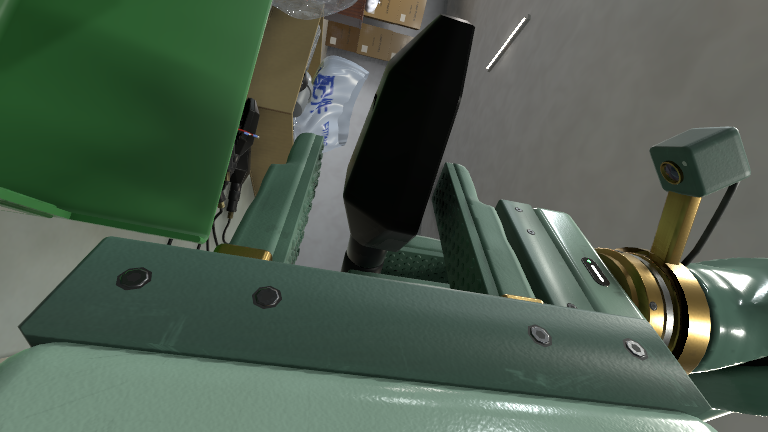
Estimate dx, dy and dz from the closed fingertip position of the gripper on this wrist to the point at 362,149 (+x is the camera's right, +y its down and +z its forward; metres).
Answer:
(-0.006, -0.002, -0.032)

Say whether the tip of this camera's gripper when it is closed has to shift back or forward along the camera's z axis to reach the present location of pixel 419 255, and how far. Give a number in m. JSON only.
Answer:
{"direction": "forward", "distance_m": 0.023}

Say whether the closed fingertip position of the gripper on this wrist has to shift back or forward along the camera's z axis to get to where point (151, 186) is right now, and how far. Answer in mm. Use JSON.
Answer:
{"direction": "forward", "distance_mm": 23}

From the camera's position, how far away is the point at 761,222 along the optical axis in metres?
1.876

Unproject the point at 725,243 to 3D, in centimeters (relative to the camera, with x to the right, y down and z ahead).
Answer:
(198.8, 16.0, 202.8)

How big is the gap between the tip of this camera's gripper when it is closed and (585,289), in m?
0.108

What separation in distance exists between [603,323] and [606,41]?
4.222 meters

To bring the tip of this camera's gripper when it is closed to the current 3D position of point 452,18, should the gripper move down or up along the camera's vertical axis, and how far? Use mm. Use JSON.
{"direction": "up", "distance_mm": 38}

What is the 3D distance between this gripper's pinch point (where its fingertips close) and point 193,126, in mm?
108

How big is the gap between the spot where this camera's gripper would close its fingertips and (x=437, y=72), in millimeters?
57

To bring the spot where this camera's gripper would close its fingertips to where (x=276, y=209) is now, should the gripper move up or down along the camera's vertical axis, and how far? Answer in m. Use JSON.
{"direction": "down", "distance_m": 0.019}

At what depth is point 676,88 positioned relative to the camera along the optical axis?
2.516 m

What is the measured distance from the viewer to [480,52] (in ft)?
22.397

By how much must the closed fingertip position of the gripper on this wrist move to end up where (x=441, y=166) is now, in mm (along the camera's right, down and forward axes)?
(1333, -1126, 7915)

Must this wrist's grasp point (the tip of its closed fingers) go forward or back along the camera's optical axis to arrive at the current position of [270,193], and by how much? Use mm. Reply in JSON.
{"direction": "back", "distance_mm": 49}

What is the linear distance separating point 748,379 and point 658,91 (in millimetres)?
3312

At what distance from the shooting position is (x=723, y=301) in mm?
165

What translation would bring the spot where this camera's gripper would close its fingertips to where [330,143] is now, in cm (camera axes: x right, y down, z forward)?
(-14.7, -18.1, 81.5)

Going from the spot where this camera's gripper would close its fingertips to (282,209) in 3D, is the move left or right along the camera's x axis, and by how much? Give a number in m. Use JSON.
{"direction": "left", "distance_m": 0.027}

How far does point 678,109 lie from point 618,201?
76.0 centimetres
